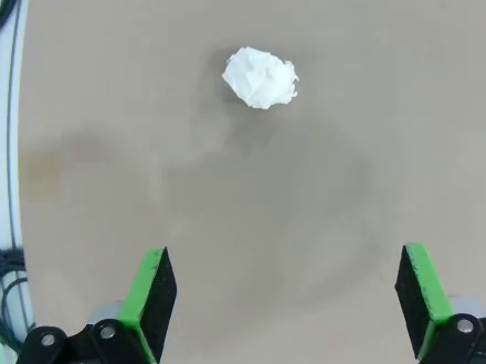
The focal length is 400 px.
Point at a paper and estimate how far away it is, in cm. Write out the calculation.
Pixel: (261, 78)
Opposite edges: (226, 68), (296, 93)
Apparent size = √((296 - 226)² + (93 - 68)²) = 74 px
Real size ≈ 5.4 cm
Distance from the camera = focal length × real size / apparent size = 400 × 5.4 / 74 = 29.2 cm
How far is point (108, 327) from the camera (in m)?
0.088
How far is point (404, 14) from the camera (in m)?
0.319
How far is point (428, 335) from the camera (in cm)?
10.1
